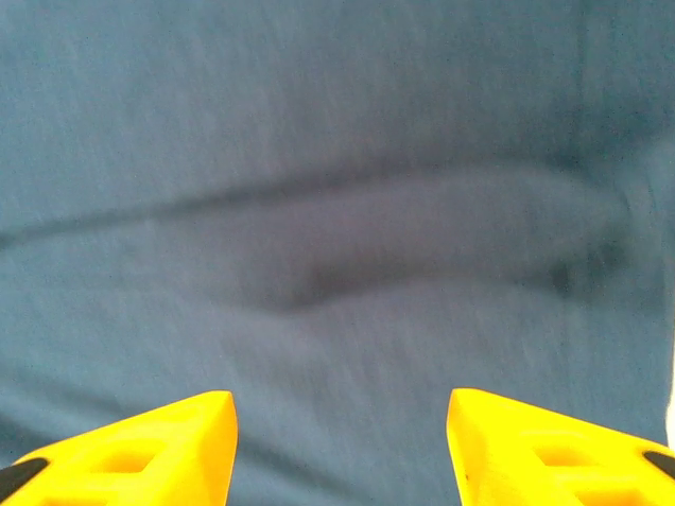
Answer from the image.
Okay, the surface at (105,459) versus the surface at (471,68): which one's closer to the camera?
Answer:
Pretty sure it's the surface at (105,459).
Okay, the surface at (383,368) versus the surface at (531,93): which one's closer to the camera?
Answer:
Pretty sure it's the surface at (531,93).
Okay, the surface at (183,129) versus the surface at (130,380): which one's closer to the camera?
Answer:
Pretty sure it's the surface at (183,129).
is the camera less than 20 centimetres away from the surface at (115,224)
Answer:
Yes
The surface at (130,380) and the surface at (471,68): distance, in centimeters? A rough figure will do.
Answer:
approx 16 centimetres
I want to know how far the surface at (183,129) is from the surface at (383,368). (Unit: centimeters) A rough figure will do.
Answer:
Around 10 centimetres, point to point.
